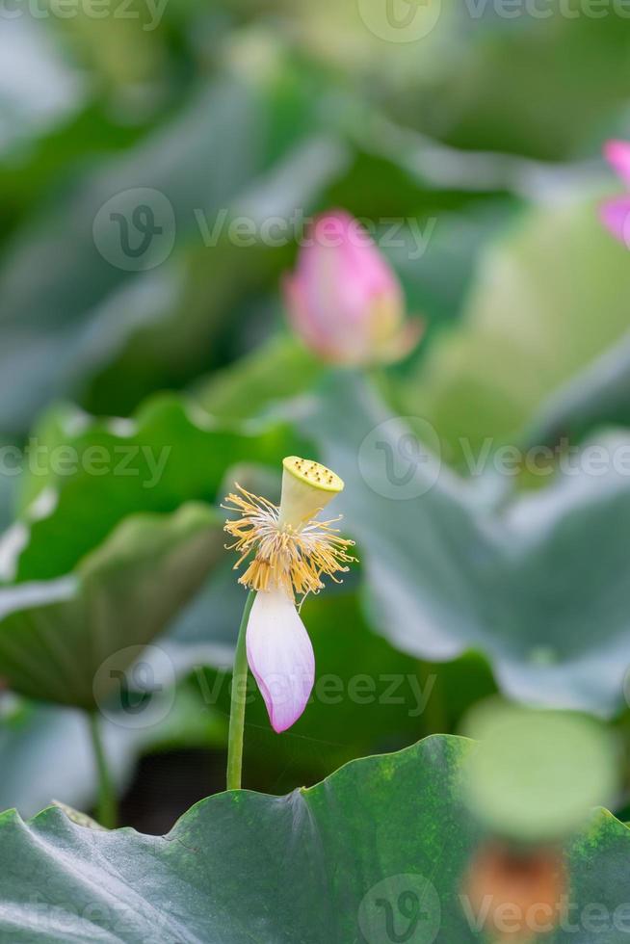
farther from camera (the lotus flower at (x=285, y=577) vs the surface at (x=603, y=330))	the surface at (x=603, y=330)
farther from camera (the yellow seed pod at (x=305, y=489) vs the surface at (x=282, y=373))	the surface at (x=282, y=373)
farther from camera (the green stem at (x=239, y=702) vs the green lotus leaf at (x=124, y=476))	the green lotus leaf
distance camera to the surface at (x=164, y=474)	132.9 centimetres
